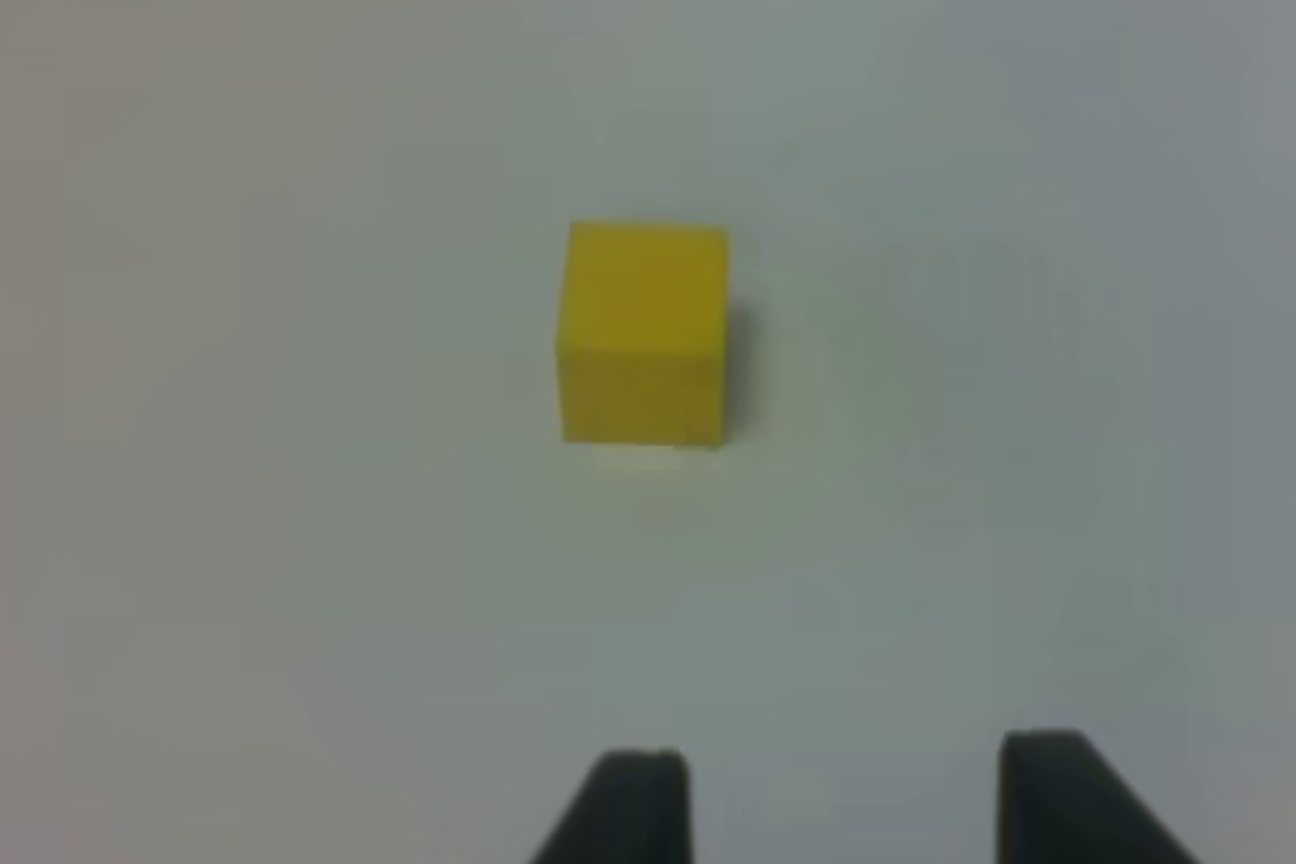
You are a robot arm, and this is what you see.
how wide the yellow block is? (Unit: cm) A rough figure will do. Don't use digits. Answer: Four centimetres.
